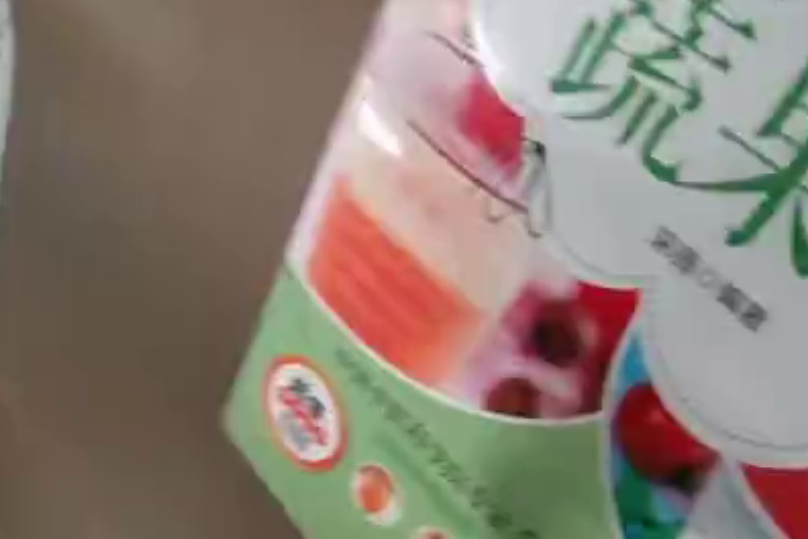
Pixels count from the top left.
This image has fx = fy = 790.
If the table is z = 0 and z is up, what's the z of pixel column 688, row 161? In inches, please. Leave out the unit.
1.9
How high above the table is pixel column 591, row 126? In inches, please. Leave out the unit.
1.9
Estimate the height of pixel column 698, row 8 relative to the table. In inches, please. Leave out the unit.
1.8
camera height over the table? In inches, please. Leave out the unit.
7.1
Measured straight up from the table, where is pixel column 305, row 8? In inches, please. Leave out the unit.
0.0
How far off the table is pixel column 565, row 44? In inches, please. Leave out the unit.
1.8
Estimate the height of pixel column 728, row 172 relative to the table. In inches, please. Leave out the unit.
1.9
